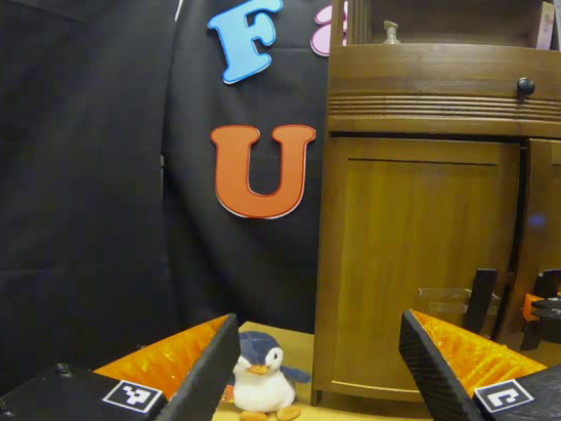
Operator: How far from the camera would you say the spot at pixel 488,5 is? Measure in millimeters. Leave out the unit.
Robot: 576
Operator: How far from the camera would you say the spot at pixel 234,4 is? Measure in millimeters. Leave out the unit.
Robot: 880
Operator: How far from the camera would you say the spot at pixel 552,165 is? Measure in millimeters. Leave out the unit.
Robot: 309
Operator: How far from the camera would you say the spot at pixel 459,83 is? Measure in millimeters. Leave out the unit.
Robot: 343
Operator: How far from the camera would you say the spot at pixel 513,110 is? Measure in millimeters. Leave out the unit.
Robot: 317
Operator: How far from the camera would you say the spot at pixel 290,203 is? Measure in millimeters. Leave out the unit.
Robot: 881
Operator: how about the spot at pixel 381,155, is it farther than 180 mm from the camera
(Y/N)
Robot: Y
